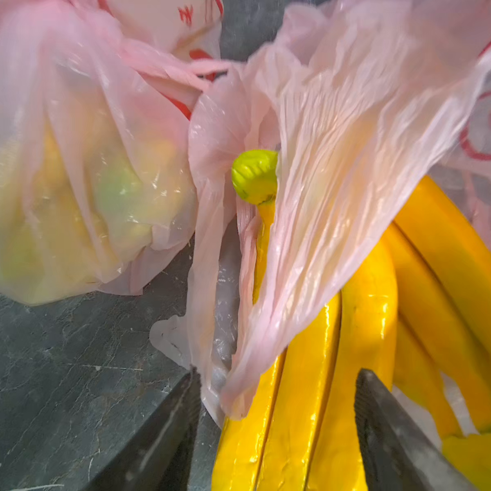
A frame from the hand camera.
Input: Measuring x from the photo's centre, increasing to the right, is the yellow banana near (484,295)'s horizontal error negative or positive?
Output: Positive.
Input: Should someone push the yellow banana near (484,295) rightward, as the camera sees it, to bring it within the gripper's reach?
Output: No.
